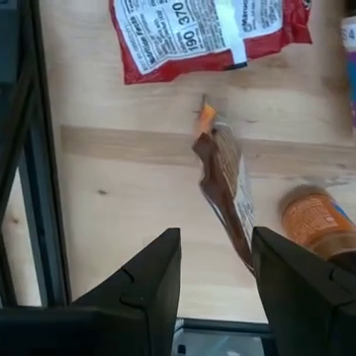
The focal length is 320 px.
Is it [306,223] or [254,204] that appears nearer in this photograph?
[306,223]

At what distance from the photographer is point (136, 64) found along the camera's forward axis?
0.20 metres

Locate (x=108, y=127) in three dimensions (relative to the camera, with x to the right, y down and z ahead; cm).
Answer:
(-5.3, -3.9, 24.5)

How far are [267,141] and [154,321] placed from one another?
19.7cm

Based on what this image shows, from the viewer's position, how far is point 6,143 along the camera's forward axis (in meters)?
0.19

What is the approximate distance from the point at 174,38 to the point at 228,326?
275 millimetres

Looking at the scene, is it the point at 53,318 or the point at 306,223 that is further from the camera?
the point at 306,223

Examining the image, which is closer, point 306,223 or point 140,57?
point 140,57

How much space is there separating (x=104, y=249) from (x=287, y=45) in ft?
0.73

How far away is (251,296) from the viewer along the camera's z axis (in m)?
0.30

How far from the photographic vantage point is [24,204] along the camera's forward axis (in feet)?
0.92

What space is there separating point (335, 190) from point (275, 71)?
10.6 cm

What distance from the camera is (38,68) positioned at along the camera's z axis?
0.730 ft

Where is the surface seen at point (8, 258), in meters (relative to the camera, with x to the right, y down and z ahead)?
(-0.163, 0.078, 0.309)

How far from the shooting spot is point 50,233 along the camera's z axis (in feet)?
0.89

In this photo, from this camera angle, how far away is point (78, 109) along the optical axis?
9.49 inches

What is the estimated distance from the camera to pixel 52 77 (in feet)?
0.77
